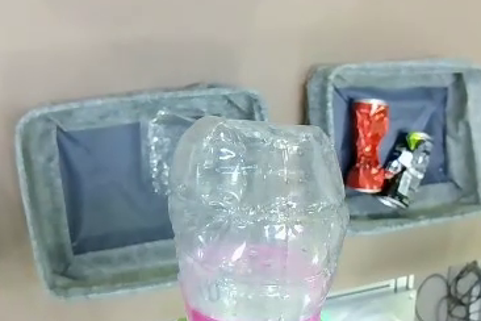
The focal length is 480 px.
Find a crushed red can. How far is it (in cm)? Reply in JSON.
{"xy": [366, 176], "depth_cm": 62.8}
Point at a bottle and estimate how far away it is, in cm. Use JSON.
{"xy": [258, 212], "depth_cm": 10.1}
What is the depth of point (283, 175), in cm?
10.4
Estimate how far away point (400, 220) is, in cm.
63.8
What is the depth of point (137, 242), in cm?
61.3
